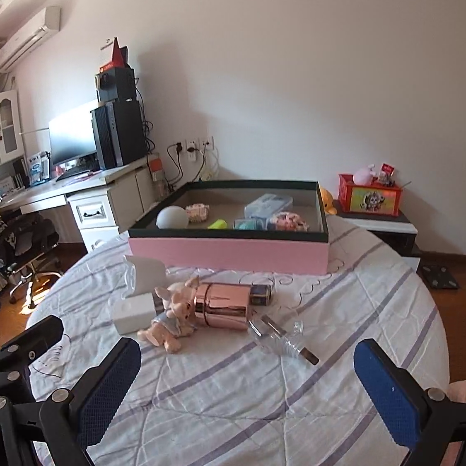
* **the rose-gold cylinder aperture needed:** 0.05 m
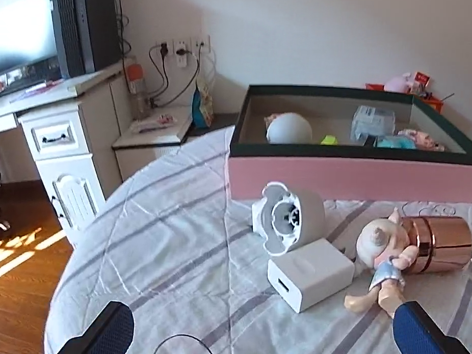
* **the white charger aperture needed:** 0.05 m
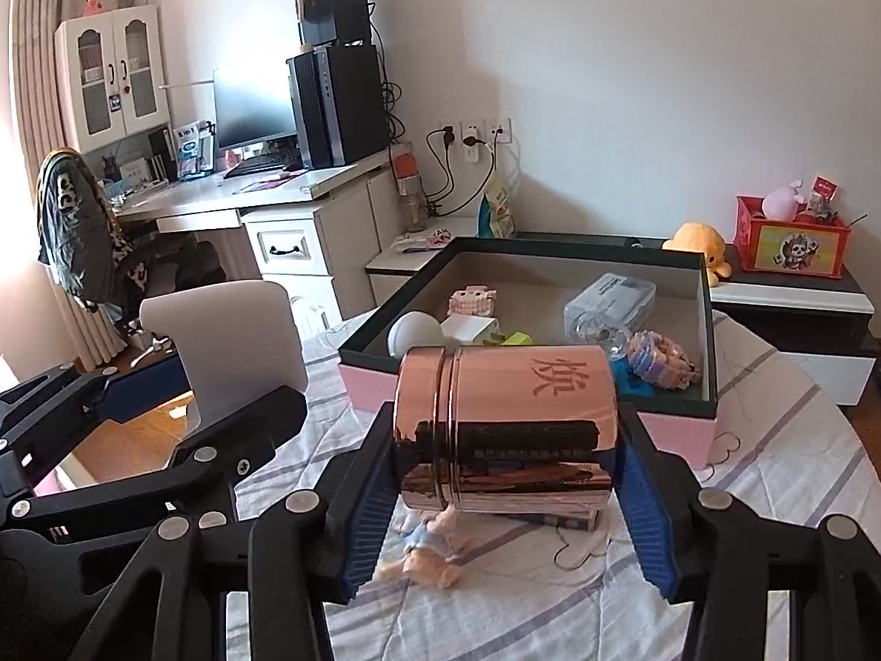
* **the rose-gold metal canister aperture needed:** 0.05 m
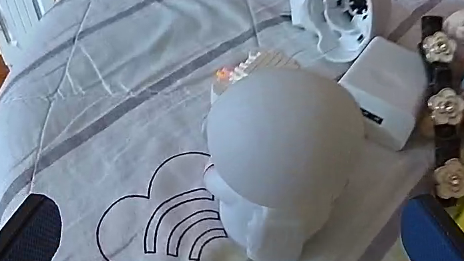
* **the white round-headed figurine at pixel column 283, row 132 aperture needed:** 0.05 m
